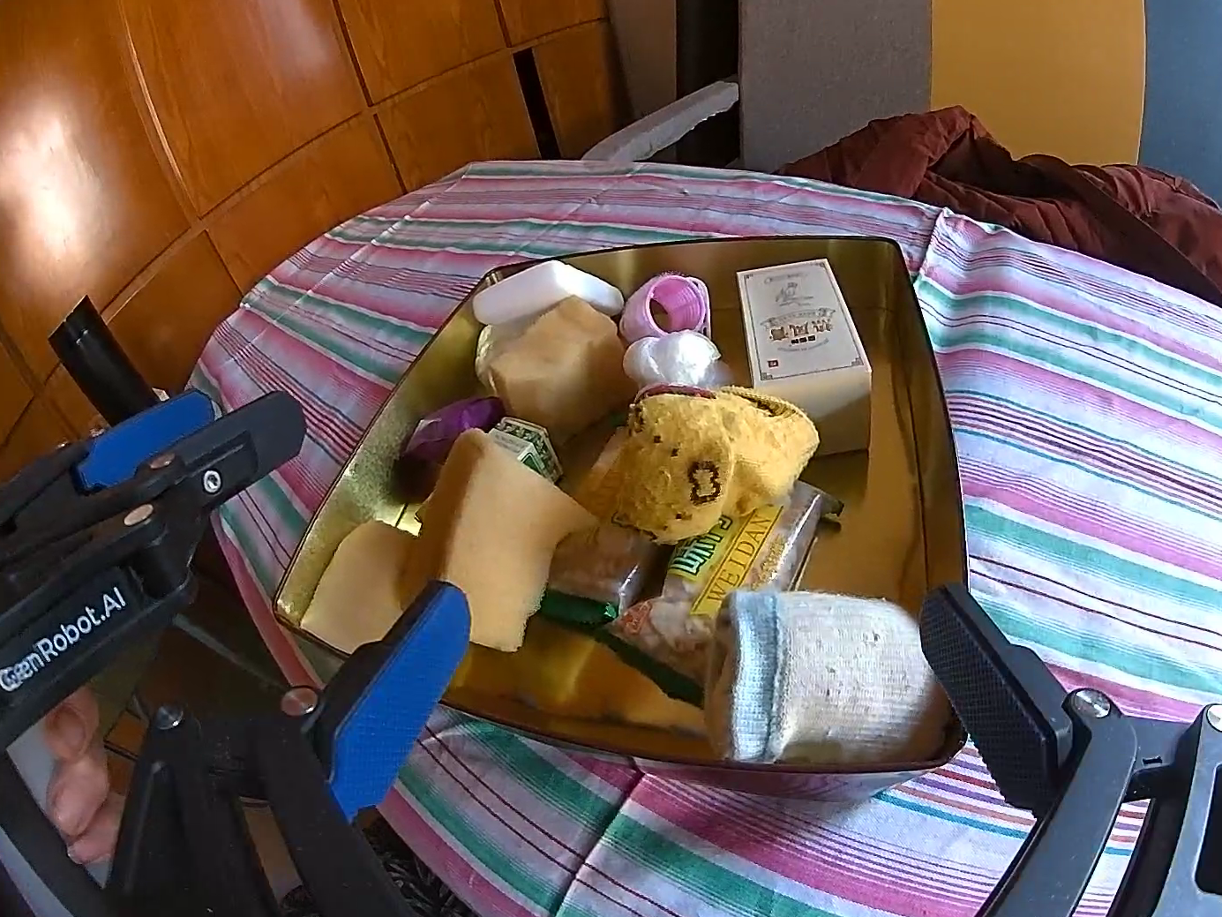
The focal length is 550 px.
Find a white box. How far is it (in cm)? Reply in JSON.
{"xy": [802, 337], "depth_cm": 24.0}
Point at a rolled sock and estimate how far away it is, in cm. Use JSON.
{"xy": [820, 676], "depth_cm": 13.3}
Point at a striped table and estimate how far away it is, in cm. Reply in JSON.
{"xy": [1137, 495], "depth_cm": 20.8}
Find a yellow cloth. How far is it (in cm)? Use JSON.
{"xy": [715, 460], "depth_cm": 17.7}
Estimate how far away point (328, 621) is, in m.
0.190
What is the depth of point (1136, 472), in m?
0.217
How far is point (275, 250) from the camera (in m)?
0.685
